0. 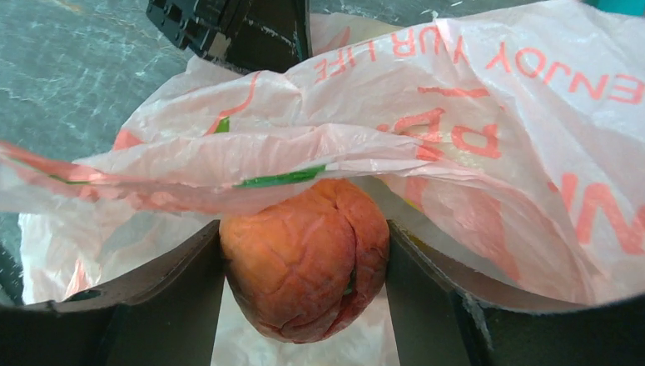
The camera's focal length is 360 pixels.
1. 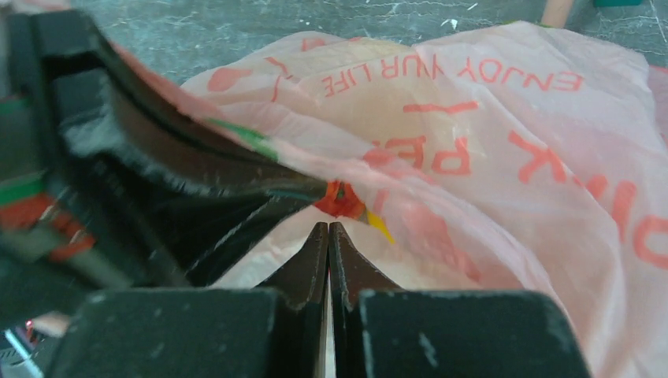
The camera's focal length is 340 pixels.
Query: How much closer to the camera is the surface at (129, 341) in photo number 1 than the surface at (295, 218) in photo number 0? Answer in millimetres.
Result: 80 mm
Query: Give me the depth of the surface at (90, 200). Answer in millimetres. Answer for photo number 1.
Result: 68 mm
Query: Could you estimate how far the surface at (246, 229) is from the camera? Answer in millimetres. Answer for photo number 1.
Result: 149 mm
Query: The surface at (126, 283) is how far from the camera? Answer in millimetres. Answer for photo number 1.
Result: 92 mm
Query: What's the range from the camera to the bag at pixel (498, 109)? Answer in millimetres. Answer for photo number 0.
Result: 175 mm
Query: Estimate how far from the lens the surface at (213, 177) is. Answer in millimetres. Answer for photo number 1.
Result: 107 mm
